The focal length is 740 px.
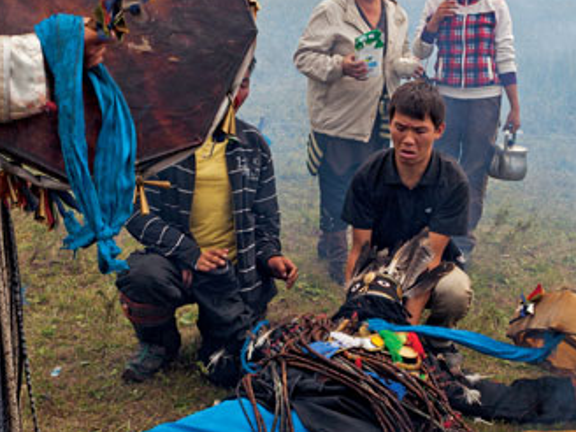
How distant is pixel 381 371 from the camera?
309cm

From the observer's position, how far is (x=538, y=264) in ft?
19.8

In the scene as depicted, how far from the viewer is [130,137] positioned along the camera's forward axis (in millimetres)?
1842

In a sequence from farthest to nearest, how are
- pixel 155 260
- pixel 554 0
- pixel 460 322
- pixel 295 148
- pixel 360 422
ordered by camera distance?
1. pixel 554 0
2. pixel 295 148
3. pixel 460 322
4. pixel 155 260
5. pixel 360 422

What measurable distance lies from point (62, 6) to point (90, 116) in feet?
0.95

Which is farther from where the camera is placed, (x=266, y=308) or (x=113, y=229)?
(x=266, y=308)

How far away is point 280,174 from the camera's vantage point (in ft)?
28.9

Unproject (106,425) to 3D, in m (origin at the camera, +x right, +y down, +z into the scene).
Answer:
(-0.84, 0.98, 3.57)

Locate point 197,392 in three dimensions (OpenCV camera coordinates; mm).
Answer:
(-448, 889, 3812)

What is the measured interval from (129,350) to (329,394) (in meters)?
1.71

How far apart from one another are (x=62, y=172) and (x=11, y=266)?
0.59 meters

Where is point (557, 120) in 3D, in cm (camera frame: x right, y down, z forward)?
(466, -166, 1234)

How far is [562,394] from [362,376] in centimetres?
123

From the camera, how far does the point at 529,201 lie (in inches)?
322

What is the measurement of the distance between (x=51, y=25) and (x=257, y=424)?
1701 mm

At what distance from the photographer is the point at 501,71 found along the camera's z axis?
5842 millimetres

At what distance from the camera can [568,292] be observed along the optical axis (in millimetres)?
3646

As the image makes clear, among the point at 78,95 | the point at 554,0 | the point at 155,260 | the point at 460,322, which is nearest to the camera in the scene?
the point at 78,95

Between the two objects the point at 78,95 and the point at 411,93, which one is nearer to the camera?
the point at 78,95

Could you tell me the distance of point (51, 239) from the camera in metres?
6.12

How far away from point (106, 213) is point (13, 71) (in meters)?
0.39

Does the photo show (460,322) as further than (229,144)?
Yes

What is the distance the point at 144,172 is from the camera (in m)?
1.95
